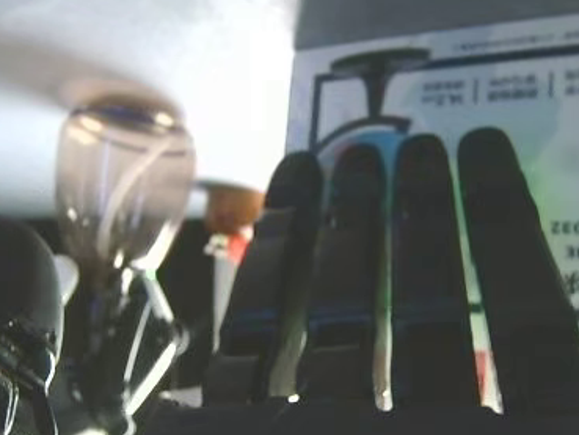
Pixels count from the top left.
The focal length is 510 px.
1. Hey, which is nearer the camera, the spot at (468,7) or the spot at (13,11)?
The spot at (468,7).
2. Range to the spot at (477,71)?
0.202 meters.
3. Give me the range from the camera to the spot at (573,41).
0.191 meters.
